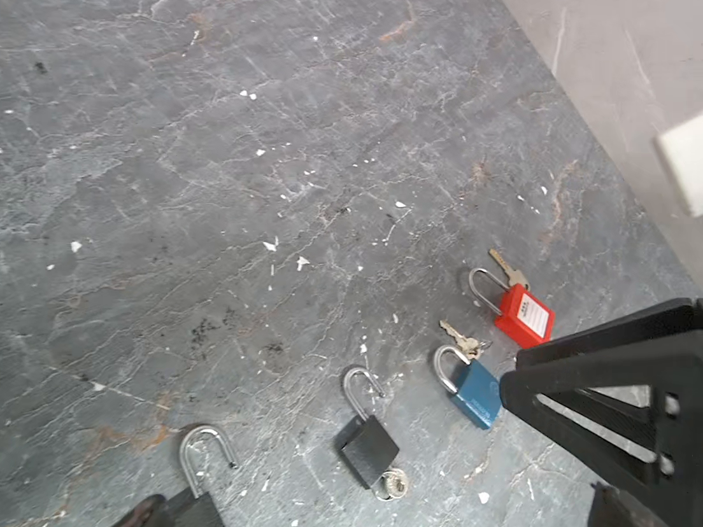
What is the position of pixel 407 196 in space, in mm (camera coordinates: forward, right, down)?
(385, 52, -56)

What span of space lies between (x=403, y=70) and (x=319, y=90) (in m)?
0.115

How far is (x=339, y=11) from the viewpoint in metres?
0.456

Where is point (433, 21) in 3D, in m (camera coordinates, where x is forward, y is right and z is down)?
(0.526, 0.102, -0.275)

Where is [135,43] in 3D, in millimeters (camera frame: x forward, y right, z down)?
(336, -157, -151)

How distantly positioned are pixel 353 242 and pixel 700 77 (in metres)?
0.524

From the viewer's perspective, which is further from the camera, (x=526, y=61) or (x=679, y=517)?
(x=526, y=61)

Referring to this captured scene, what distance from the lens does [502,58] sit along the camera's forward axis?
1.843ft

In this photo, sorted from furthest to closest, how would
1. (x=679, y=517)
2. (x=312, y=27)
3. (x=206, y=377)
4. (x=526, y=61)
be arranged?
(x=526, y=61)
(x=312, y=27)
(x=206, y=377)
(x=679, y=517)

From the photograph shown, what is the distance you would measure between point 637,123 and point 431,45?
0.333 m

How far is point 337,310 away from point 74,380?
0.508 feet

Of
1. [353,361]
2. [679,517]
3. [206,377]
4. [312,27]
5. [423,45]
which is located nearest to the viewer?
[679,517]

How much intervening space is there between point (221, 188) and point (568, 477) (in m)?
0.339

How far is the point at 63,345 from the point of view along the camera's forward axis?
23.7 cm

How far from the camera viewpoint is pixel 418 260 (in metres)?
0.358

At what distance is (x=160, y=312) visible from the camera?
0.861 ft

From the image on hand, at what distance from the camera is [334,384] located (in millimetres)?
284

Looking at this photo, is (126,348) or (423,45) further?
(423,45)

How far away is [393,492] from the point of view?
0.857 ft

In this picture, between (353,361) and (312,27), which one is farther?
(312,27)

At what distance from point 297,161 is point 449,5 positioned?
362 millimetres

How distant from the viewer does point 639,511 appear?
74 millimetres

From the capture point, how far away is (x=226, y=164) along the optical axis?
32.3 centimetres
